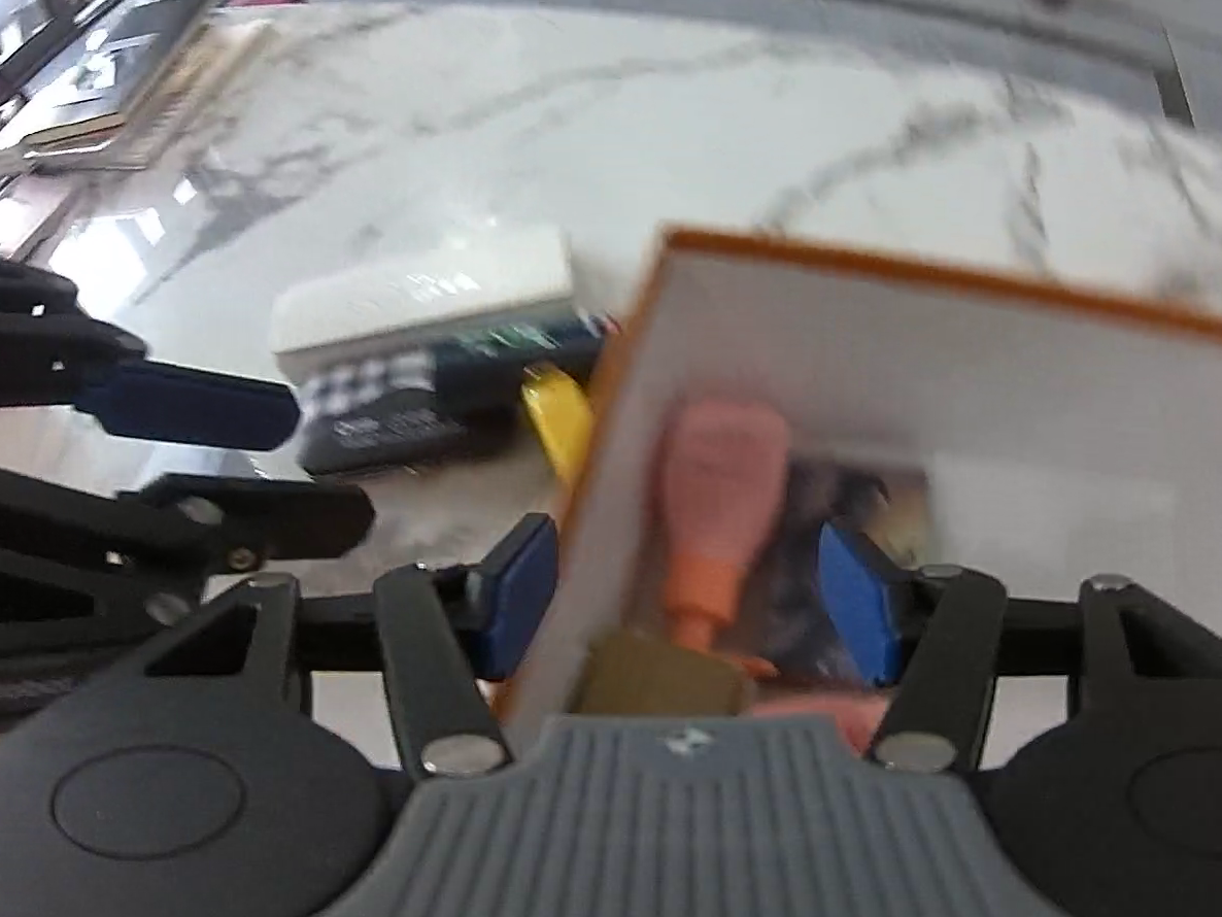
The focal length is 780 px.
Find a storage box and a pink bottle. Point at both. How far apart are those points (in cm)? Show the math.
Storage box: pixel (1084, 435), depth ≈ 27.6 cm
Pink bottle: pixel (730, 448), depth ≈ 27.8 cm
Offset across the image ≈ 14.1 cm
Depth offset = 27.8 − 27.6 = 0.2 cm
Total distance = √(offset across the image² + depth offset²) = √(14.1² + 0.2²) = 14.1 cm
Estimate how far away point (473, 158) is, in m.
0.47
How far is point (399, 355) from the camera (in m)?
0.34
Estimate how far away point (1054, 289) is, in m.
0.23
